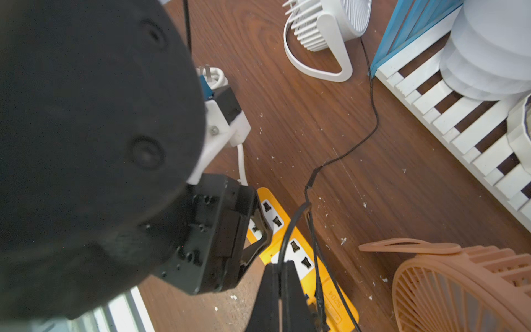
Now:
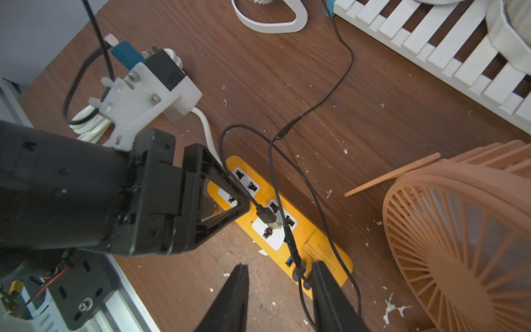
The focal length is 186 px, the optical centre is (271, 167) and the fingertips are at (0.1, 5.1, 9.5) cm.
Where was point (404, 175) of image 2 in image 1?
[423, 256]
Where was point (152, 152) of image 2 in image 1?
[223, 199]
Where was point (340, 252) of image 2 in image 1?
[348, 304]
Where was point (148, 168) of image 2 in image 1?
[219, 214]
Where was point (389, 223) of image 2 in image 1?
[399, 288]
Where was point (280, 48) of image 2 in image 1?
[320, 93]
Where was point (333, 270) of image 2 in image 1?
[341, 320]
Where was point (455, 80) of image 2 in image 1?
[473, 167]
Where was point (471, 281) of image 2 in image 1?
out of view
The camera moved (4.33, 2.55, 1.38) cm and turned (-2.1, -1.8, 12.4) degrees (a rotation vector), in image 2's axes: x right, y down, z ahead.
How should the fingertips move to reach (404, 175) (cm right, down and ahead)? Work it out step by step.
Same point in image 1: (423, 256)
Lens distortion: small
Corrected for the turn = (423, 256) rotated by (2.1, 1.8, -12.4) degrees = (446, 215)
Shift in x = 446 - 404 = 42 px
Pixels from centre = 446 - 271 = 175 px
Depth = (focal length * move right - pixels from centre * move ahead) / shift = (186 * 4.33 - 175 * 1.38) / 42 = (805.38 - 241.5) / 42 = 563.88 / 42 = 13.4 cm
Right of the camera = (x - centre x) * depth / focal length = (404 - 271) * 13.4 / 186 = 9.6 cm
Down from the camera = (y - centre y) * depth / focal length = (175 - 167) * 13.4 / 186 = 0.6 cm
Offset = (right, down, depth) - fingertips = (9.6, 0.6, 13.4) - (0.1, 5.1, 9.5) = (9.5, -4.5, 3.9) cm
Would the fingertips close on that exact spot? no
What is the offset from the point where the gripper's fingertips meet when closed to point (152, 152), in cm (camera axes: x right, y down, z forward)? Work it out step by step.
Same point in image 1: (223, 199)
Lens distortion: small
Corrected for the turn = (223, 199) rotated by (2.1, 1.8, -12.4) degrees = (237, 201)
Shift in x = 237 - 152 = 85 px
Pixels from centre = 237 - 271 = -34 px
Depth = (focal length * move right - pixels from centre * move ahead) / shift = (186 * 4.33 - (-34) * 1.38) / 85 = (805.38 - (-46.92)) / 85 = 852.3 / 85 = 10.0 cm
Right of the camera = (x - centre x) * depth / focal length = (152 - 271) * 10.0 / 186 = -6.4 cm
Down from the camera = (y - centre y) * depth / focal length = (152 - 167) * 10.0 / 186 = -0.8 cm
Offset = (right, down, depth) - fingertips = (-6.4, -0.8, 10.0) - (0.1, 5.1, 9.5) = (-6.5, -5.9, 0.5) cm
Would the fingertips close on that exact spot? no
